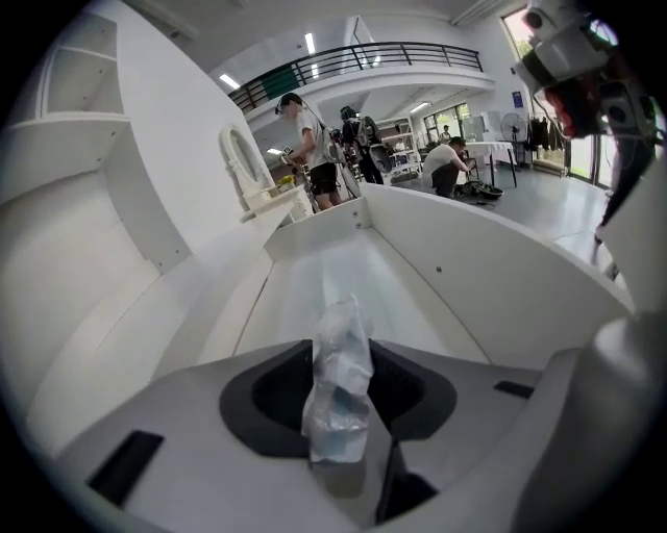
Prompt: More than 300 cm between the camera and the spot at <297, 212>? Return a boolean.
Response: False

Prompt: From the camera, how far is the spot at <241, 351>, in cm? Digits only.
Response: 17.8

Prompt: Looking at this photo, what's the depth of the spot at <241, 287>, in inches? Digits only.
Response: 9.8

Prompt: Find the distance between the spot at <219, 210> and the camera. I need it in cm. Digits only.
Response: 84.2

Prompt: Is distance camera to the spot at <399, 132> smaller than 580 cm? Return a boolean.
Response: True

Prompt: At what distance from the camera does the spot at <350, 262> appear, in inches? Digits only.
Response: 11.1

